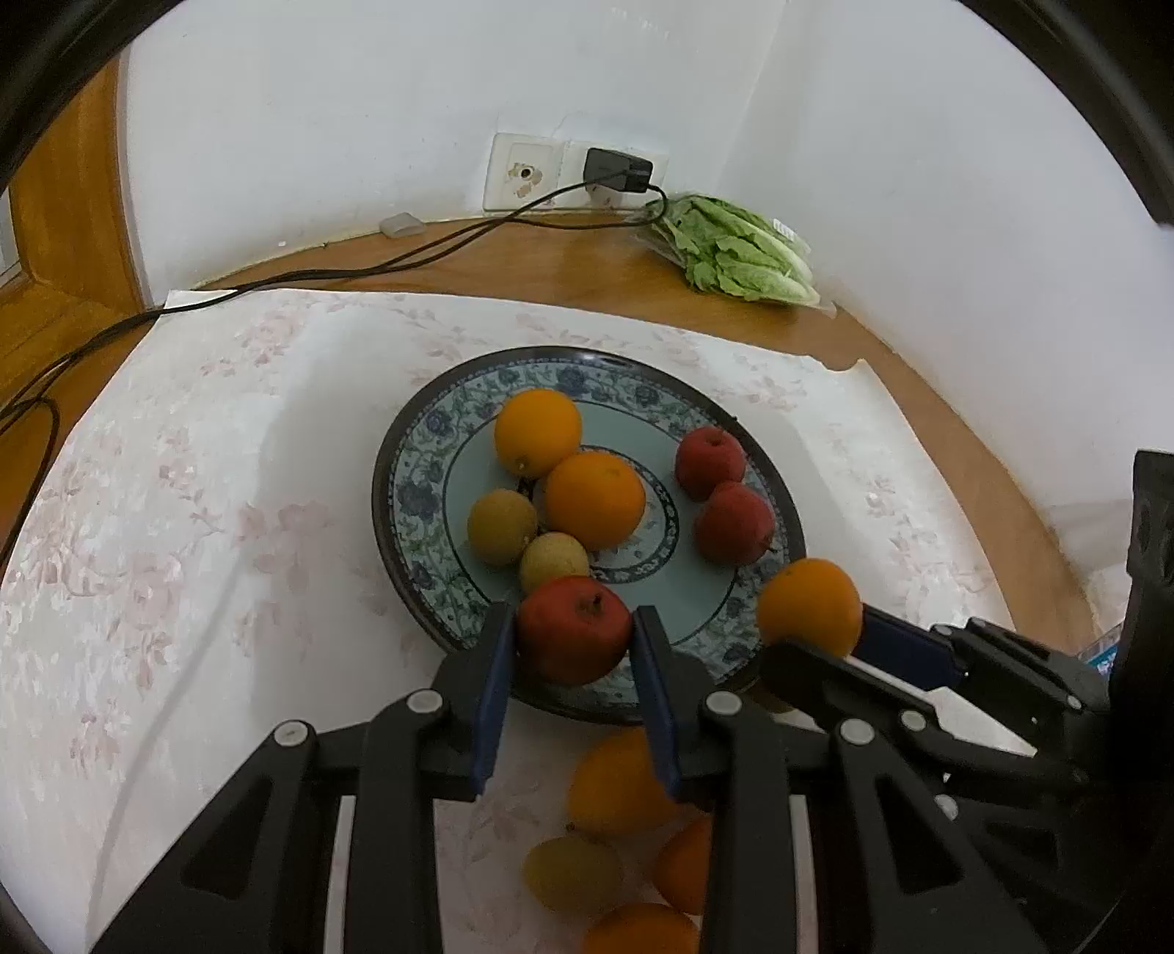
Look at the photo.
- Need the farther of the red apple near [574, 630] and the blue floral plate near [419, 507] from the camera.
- The more distant is the blue floral plate.
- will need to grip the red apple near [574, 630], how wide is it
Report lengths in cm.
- Best guess: 3.0 centimetres.
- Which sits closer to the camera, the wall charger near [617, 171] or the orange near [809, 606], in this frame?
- Going with the orange.
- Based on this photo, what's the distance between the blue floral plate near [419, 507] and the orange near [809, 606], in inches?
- Somewhere around 5.2 inches.
